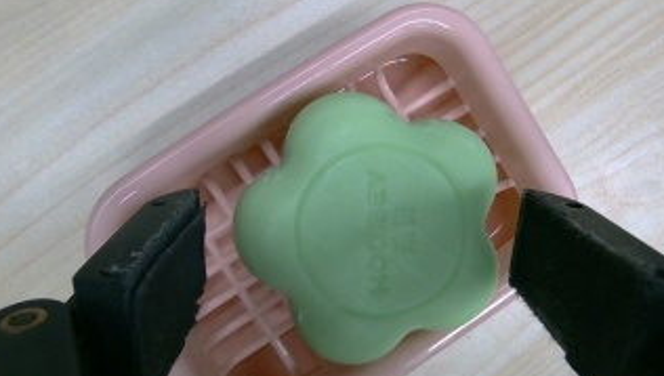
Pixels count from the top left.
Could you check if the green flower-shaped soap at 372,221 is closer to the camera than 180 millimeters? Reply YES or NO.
YES

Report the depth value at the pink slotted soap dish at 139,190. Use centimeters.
The z-distance from the camera to the pink slotted soap dish at 139,190 is 12.0 centimeters.

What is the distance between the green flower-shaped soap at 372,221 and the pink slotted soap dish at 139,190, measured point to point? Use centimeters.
The straight-line distance between the green flower-shaped soap at 372,221 and the pink slotted soap dish at 139,190 is 6.3 centimeters.

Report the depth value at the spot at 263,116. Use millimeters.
The spot at 263,116 is at a depth of 123 millimeters.

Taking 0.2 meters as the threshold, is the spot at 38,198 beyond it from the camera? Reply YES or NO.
NO

